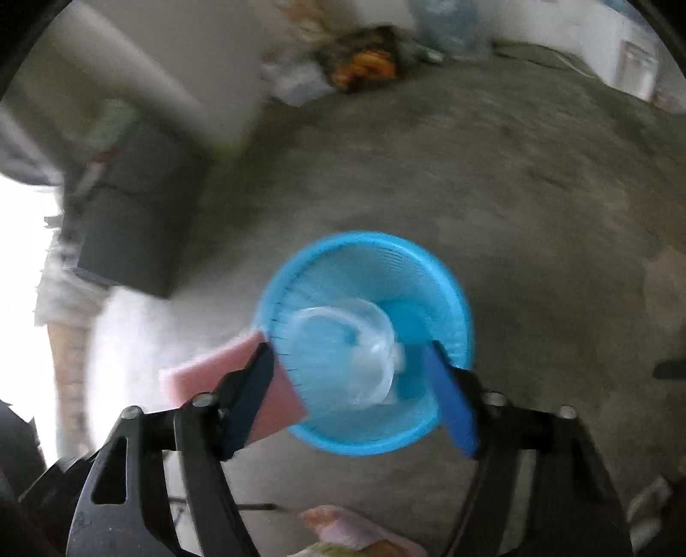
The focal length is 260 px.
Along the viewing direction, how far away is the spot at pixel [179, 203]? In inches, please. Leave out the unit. 31.1
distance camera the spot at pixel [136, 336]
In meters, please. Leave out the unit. 0.791
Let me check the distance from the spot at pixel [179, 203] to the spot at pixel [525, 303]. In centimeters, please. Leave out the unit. 107.5
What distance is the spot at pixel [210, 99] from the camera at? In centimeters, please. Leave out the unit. 70.4
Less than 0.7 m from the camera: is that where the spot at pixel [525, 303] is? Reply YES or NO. YES
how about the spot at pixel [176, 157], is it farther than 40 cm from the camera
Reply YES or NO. YES
